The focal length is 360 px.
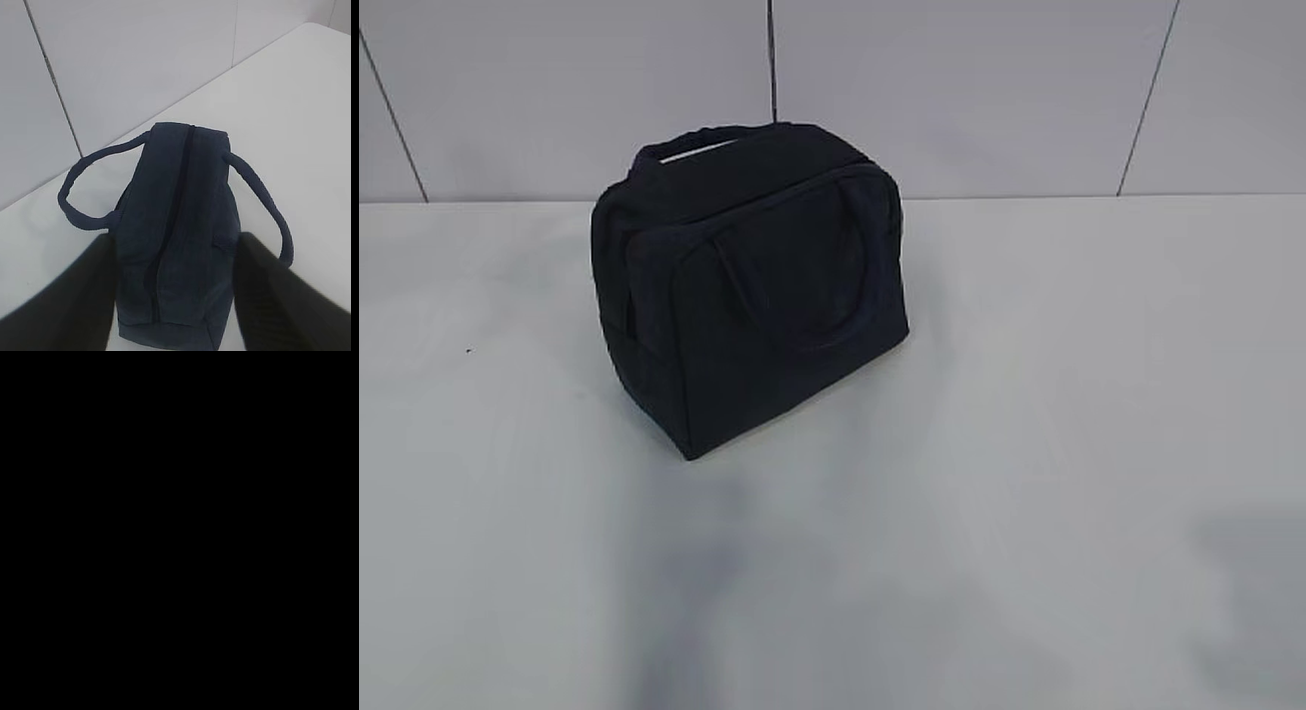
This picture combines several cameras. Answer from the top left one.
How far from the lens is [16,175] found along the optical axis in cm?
52.2

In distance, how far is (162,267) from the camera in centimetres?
32.9

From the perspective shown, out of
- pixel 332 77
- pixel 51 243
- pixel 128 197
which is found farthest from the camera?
pixel 332 77

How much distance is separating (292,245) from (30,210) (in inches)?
15.33

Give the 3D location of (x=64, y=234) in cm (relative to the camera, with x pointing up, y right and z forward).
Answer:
(-8.7, -16.3, 53.1)

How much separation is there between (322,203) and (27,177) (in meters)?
0.447

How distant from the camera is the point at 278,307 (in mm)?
77

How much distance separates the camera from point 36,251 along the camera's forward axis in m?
0.514

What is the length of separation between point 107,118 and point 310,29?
0.618m

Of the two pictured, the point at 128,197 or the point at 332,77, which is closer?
the point at 128,197

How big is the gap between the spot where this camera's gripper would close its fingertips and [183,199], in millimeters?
250

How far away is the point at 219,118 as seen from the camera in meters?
0.688

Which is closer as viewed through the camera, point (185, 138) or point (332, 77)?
point (185, 138)

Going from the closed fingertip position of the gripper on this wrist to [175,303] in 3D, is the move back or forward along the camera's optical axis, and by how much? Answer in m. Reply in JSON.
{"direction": "forward", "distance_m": 0.218}

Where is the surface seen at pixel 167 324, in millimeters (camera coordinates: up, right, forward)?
(-150, -8, 371)

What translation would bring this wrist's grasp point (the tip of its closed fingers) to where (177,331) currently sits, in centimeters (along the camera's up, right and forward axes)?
(-13.4, 0.3, 25.9)

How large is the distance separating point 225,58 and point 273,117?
0.157 meters

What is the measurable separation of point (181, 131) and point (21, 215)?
29.6 centimetres

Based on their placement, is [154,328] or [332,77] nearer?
[154,328]

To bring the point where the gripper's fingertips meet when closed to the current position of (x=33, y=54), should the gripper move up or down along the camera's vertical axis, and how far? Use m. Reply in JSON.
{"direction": "up", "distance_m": 0.174}

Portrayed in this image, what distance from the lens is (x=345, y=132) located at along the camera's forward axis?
25.68 inches

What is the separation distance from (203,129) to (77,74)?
19.3 centimetres

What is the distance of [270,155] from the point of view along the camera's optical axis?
24.46 inches

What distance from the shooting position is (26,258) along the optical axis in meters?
0.508

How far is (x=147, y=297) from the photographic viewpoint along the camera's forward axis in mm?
338

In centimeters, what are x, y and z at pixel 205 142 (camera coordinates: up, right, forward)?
(3.9, 3.5, 42.2)

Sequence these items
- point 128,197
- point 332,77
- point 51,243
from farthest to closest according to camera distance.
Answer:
point 332,77
point 51,243
point 128,197
